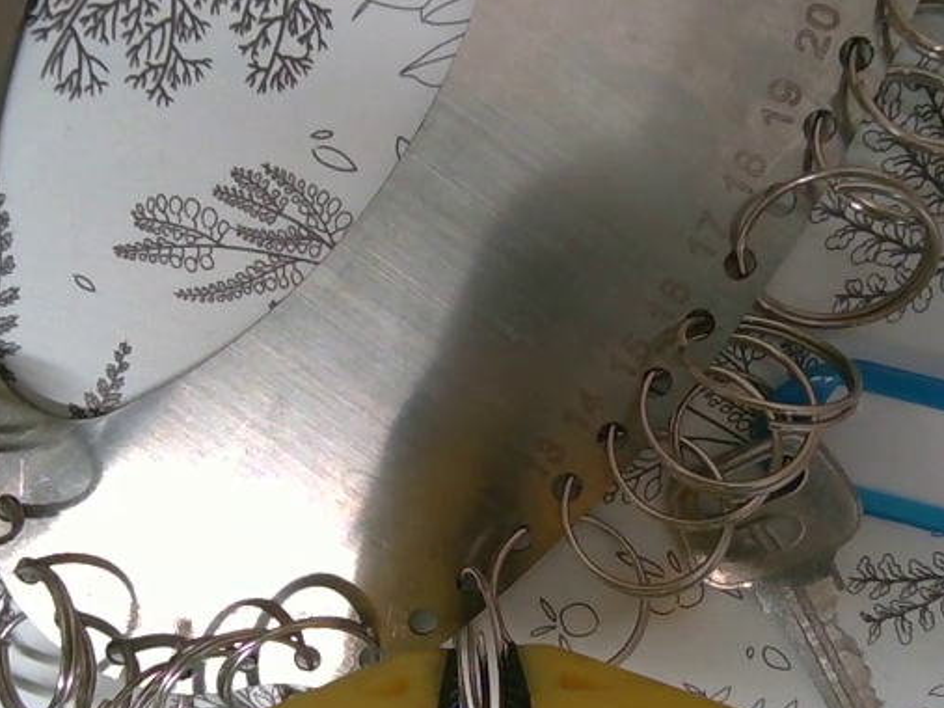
Q1. If the blue tag at [924, 444] were pushed to the left in the image, would it end up nearer the photo's centre?
A1. yes

Q2. In a left-to-right scan of the image, is the blue tag at [924, 444] met after or before the midpoint?
A2. after

Q3. Would the silver key at [814, 608] be left of centre in a horizontally flipped copy of this image?
A3. yes

Q4. Cropping away the half of the image without the silver key at [814, 608], which half would be kept, left or right?
A4. right

